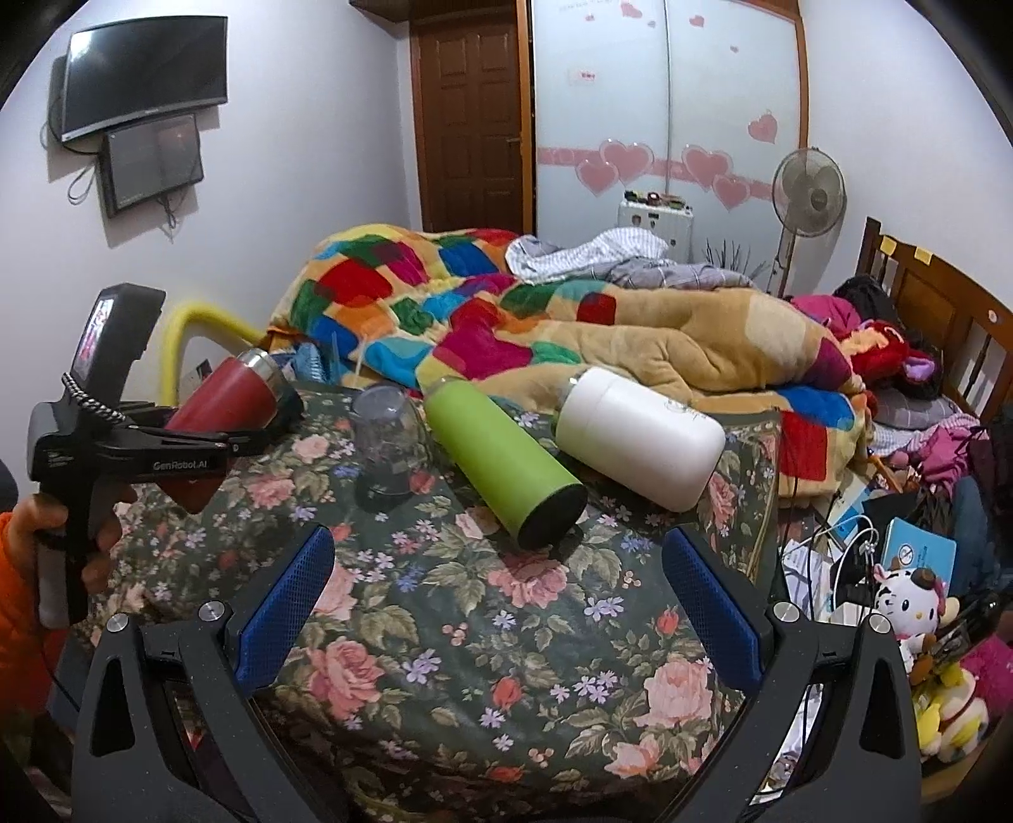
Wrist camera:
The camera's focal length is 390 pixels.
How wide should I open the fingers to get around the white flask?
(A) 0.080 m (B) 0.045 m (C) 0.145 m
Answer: A
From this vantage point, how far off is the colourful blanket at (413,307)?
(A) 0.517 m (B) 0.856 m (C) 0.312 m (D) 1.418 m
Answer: B
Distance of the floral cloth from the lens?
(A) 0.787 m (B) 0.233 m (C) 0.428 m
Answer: B
